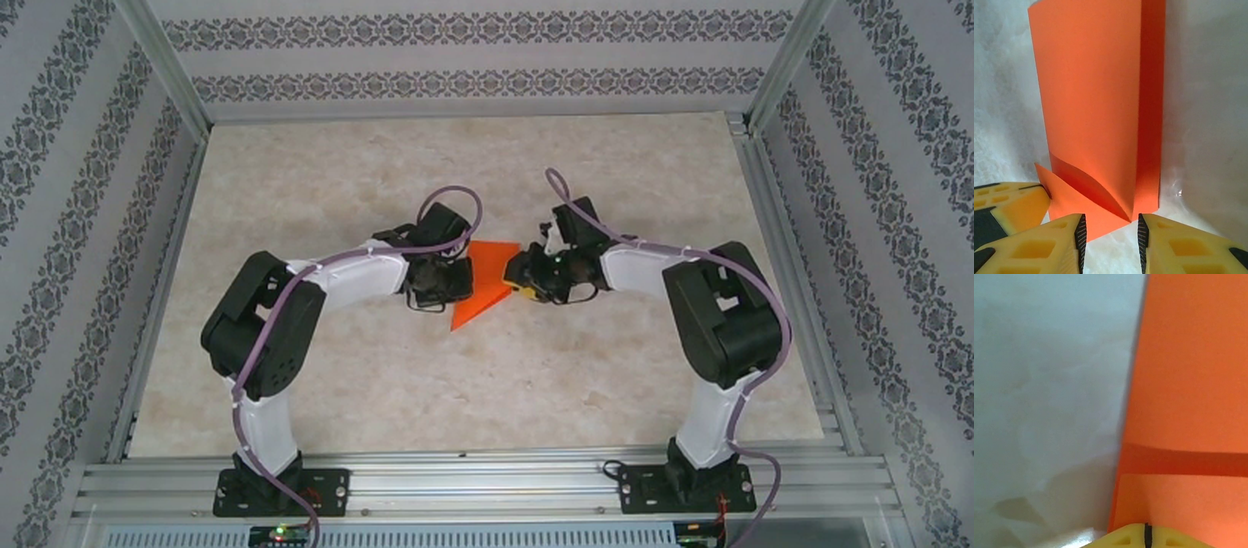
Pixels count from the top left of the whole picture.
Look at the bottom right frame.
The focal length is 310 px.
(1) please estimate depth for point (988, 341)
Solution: I'd estimate 88 millimetres.
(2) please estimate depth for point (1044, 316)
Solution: I'd estimate 91 millimetres.
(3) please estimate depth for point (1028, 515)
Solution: I'd estimate 97 millimetres.
